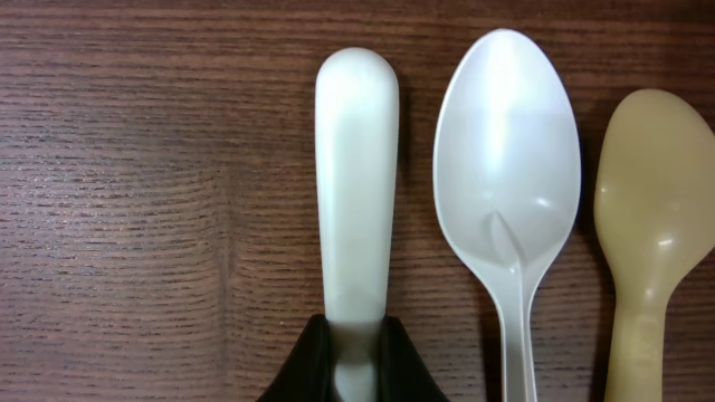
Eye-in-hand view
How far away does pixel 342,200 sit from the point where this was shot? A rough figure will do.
8 centimeters.

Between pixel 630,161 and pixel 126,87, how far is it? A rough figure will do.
14 centimeters.

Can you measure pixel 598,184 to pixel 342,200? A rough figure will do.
7 centimeters.

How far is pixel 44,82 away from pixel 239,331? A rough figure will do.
9 centimeters.

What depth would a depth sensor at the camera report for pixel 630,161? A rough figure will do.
9 centimeters.

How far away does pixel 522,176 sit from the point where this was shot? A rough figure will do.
9 centimeters.

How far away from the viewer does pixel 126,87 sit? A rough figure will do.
10 centimeters.

